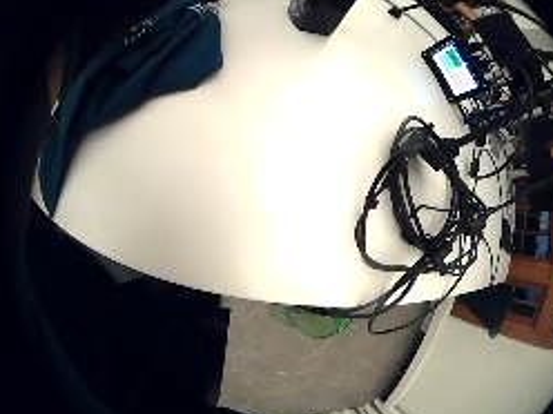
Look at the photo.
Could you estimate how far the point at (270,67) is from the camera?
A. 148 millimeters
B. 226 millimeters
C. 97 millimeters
A
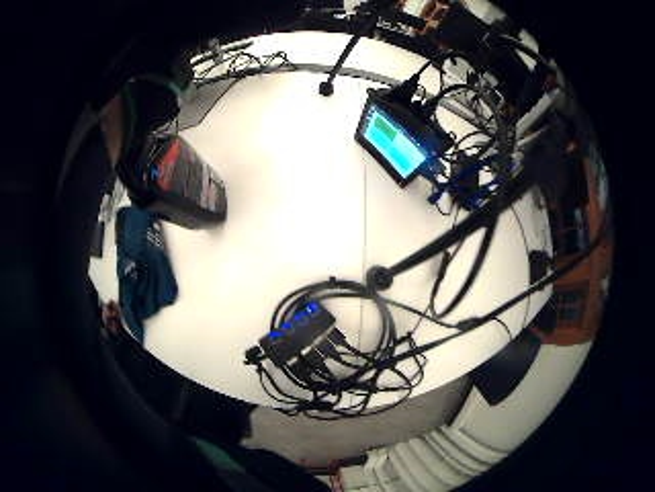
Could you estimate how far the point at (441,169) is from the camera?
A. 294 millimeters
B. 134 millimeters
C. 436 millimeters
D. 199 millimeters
D
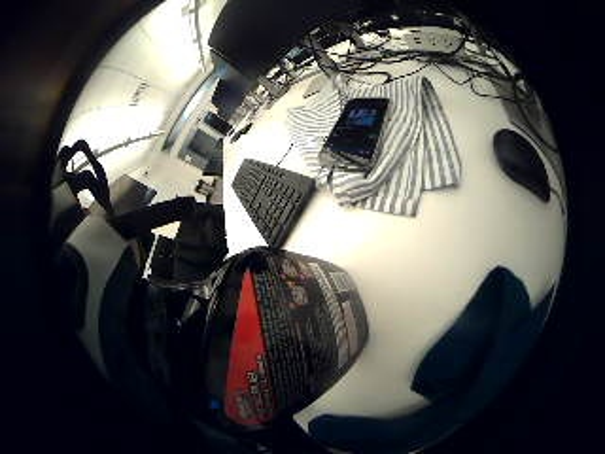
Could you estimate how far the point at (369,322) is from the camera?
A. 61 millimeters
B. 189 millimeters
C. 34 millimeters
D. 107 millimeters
D
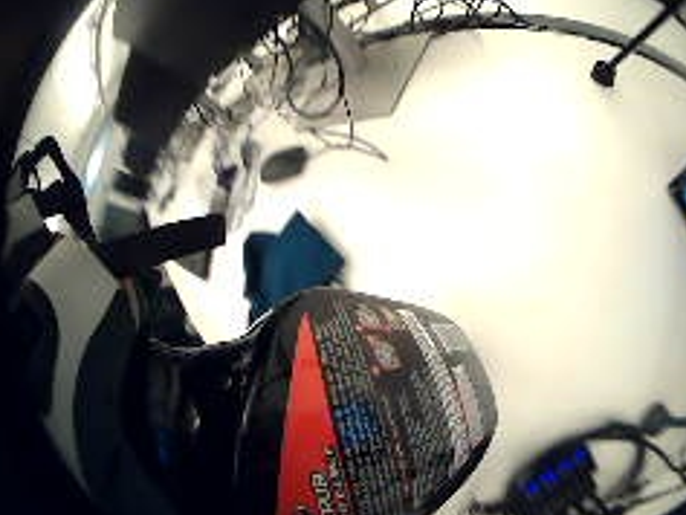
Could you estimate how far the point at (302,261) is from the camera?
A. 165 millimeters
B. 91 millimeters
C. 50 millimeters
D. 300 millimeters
D
